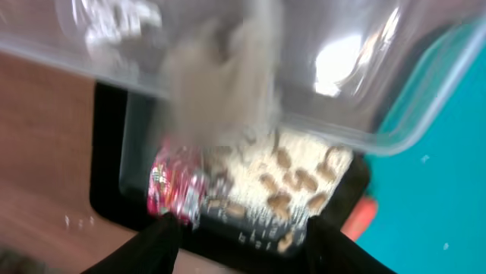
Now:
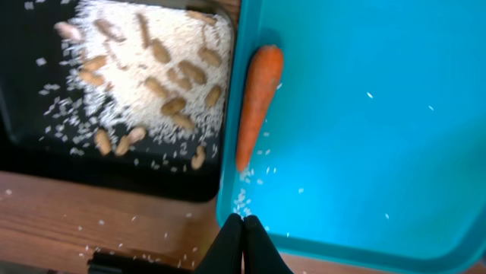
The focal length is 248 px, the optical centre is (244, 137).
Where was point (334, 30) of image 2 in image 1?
[441, 178]
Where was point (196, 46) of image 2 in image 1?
[317, 163]
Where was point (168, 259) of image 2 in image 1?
out of view
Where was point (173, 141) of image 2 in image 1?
[266, 224]
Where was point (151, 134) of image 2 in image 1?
[248, 214]
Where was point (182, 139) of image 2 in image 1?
[275, 225]
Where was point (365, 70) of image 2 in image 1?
[459, 213]
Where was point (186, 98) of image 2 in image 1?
[291, 197]
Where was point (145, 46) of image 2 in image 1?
[272, 153]
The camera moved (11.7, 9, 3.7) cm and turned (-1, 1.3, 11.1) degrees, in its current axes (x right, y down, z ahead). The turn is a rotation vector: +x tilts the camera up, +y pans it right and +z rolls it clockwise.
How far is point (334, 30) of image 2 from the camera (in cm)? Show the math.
Same point in image 1: (441, 178)
Lens distortion: small
Corrected for the turn = (441, 178) rotated by (1, -1.3, -11.1) degrees = (435, 136)
Parallax in y = 136 - 30 = 106 px
Pixels from centre = 136 - 137 = -1 px
Depth = (focal length · move down - pixels from centre · move ahead) / parallax = (248 · 9 - (-1) · 3.7) / 106 = (2232 - (-3.7)) / 106 = 2235.7 / 106 = 21.1 cm
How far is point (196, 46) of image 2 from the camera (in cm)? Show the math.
Same point in image 1: (317, 163)
Lens distortion: small
Corrected for the turn = (317, 163) rotated by (1, -1.3, -11.1) degrees = (314, 145)
Parallax in x = 314 - 196 = 118 px
Pixels from centre = 314 - 244 = 70 px
Depth = (focal length · move right - pixels from centre · move ahead) / parallax = (248 · 11.7 - 70 · 3.7) / 118 = (2901.6 - 259) / 118 = 2642.6 / 118 = 22.4 cm
